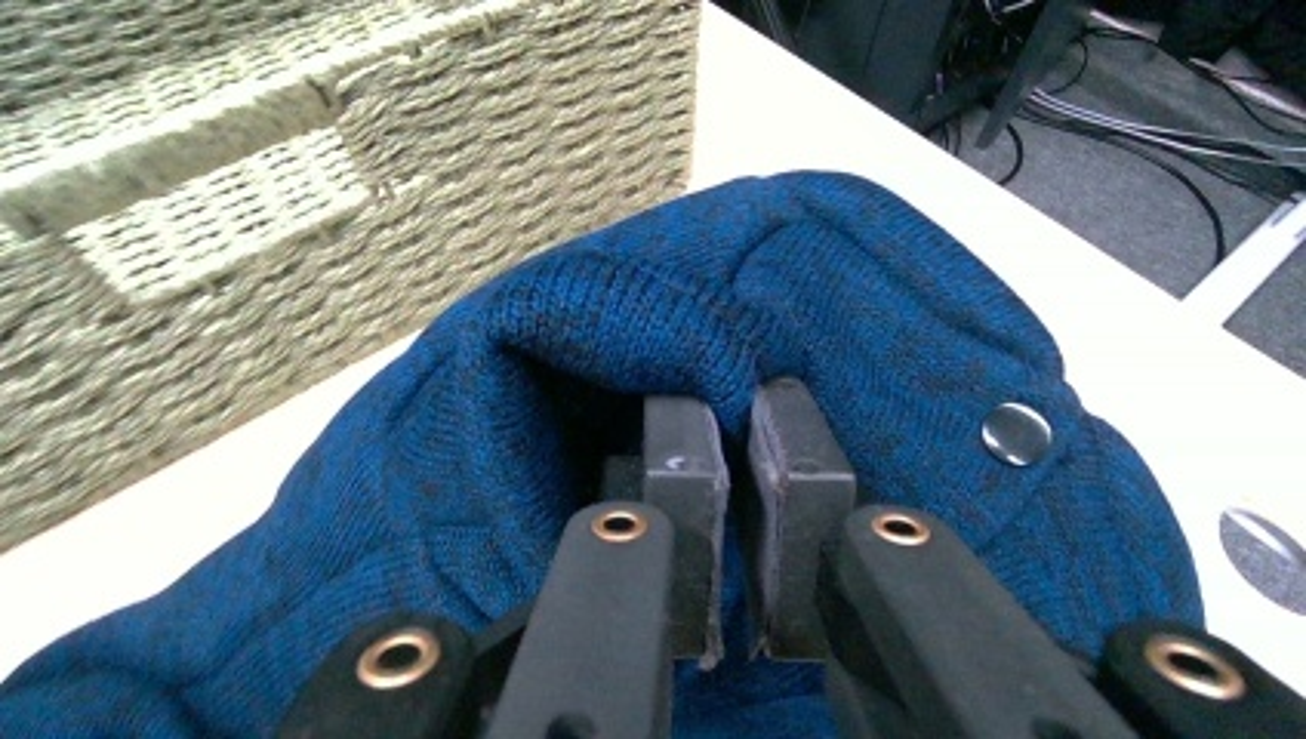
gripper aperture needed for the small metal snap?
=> 0.4 inches
